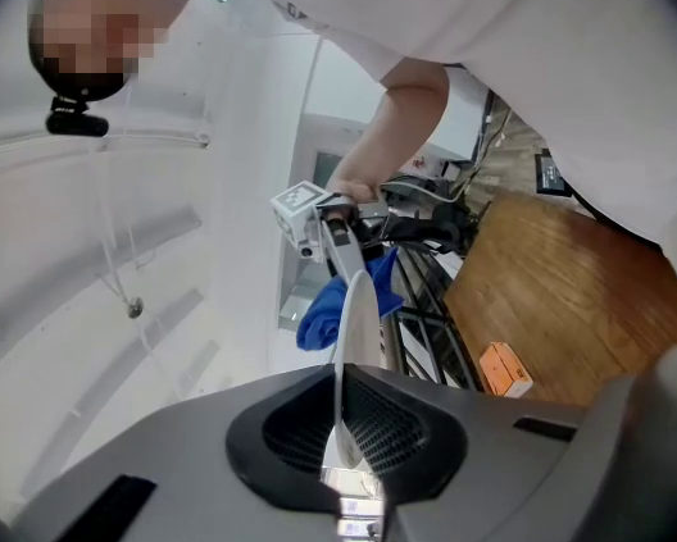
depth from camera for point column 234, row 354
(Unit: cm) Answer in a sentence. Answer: Relative to the camera, point column 234, row 354 sits at a depth of 420.6 cm.
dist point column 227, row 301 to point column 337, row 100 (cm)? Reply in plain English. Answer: Straight-line distance, point column 227, row 301 to point column 337, row 100: 367.3 cm.
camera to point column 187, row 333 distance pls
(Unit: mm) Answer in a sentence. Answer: Relative to the camera, point column 187, row 333 sits at a depth of 2992 mm.
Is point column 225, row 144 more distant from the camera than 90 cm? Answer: yep
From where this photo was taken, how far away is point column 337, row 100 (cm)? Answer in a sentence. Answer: Point column 337, row 100 lies at roughly 180.0 cm from the camera.
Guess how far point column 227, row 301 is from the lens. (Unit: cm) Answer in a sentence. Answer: Point column 227, row 301 sits 339.9 cm from the camera.
